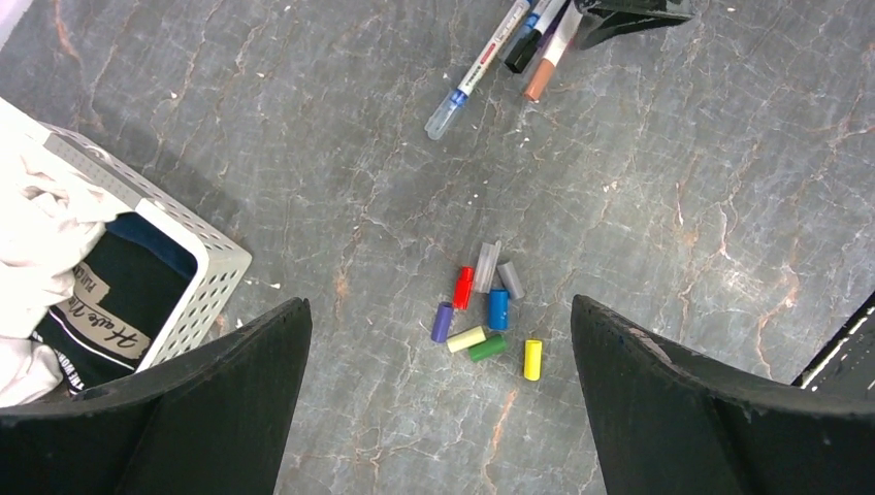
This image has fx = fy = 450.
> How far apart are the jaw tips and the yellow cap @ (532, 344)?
23 cm
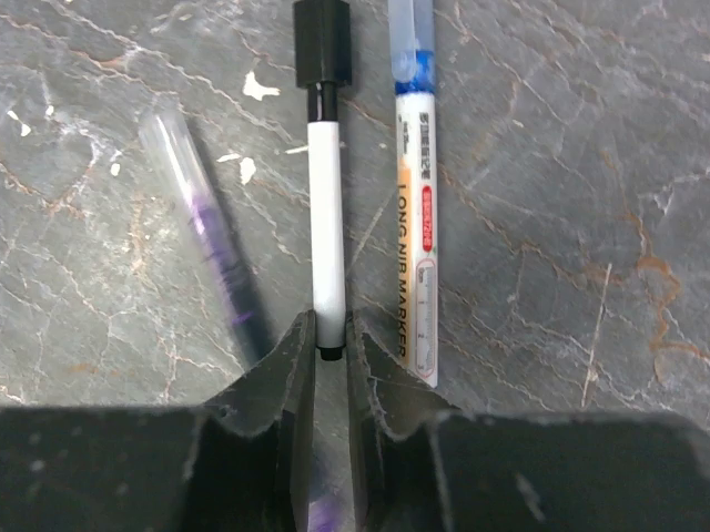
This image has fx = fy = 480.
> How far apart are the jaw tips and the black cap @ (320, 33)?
8 cm
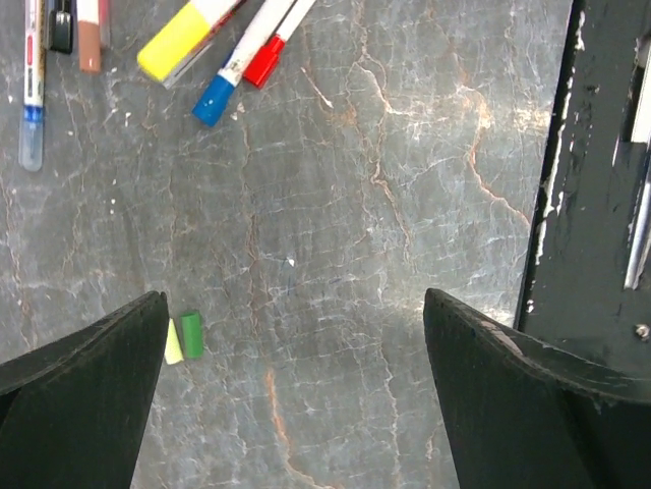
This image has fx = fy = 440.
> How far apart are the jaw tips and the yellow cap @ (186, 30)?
11 cm
